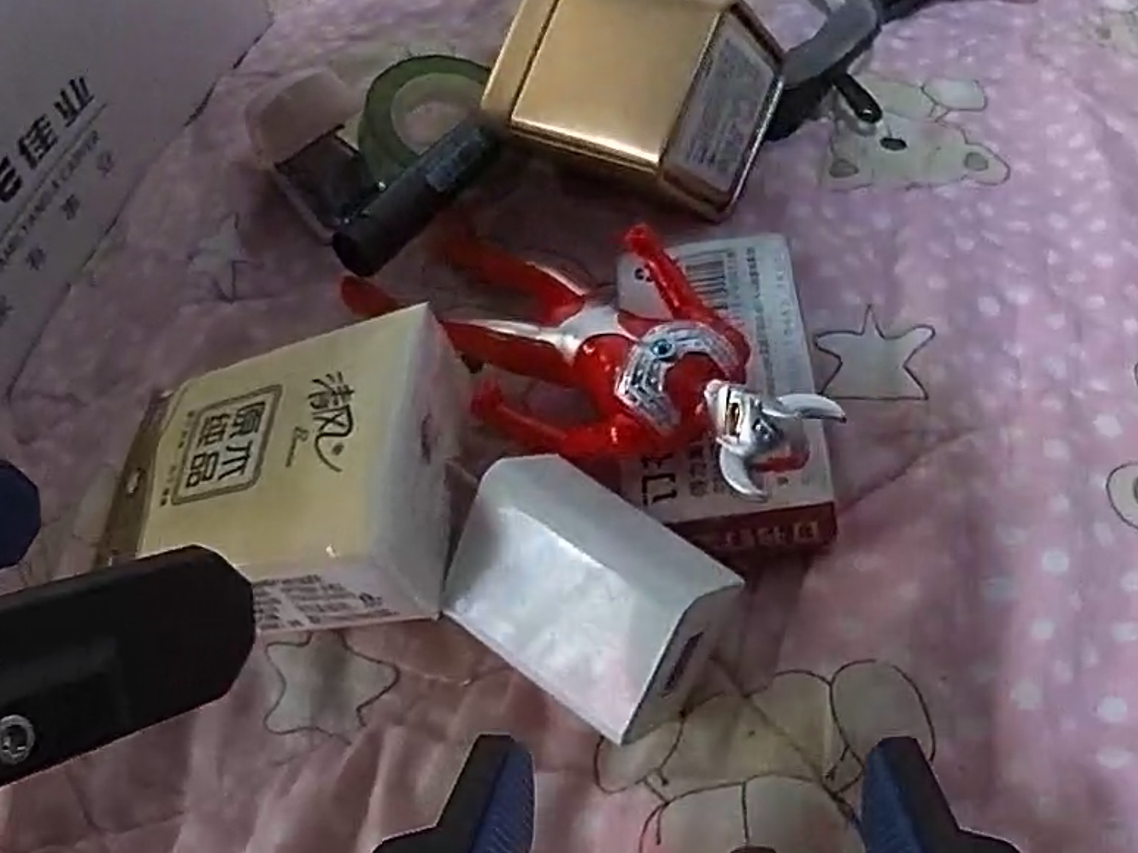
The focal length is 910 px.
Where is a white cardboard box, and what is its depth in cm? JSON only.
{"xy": [565, 581], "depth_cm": 14.1}
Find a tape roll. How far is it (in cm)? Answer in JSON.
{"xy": [418, 84], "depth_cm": 21.9}
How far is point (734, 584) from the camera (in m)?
0.14
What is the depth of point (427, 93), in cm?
21.9
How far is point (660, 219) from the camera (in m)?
0.21
